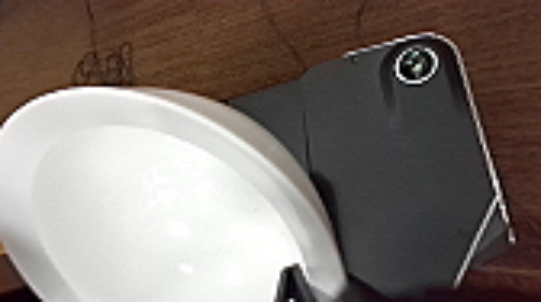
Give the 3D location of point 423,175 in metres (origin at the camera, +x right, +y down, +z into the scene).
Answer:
(0.202, 0.032, 0.384)

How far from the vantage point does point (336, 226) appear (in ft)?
1.394

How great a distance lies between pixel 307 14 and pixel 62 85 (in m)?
0.917

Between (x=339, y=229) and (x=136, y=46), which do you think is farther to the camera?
(x=136, y=46)

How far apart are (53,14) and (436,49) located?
1246mm

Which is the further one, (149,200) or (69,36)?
(69,36)

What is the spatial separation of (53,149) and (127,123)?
4.6cm

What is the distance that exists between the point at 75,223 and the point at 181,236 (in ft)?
0.189

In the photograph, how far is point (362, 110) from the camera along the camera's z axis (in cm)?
43.6

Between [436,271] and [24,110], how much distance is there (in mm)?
411

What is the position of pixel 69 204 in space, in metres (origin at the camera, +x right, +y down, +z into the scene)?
(-0.106, 0.028, 0.154)

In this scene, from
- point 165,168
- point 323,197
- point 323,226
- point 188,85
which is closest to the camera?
point 323,226

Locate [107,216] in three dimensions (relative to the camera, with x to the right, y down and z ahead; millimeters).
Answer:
(-89, 36, 160)

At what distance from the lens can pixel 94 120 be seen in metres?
0.124

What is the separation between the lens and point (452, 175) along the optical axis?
0.367 meters

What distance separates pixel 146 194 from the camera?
0.155m

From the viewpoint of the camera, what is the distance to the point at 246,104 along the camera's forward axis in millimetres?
631

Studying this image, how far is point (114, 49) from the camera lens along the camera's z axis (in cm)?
93.3

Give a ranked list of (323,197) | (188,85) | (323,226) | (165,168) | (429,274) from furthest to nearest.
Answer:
(188,85)
(323,197)
(429,274)
(165,168)
(323,226)

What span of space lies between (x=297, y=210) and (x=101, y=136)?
0.315ft

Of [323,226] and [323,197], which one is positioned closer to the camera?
[323,226]

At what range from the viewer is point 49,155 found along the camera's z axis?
139mm

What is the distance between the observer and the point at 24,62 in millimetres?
1103
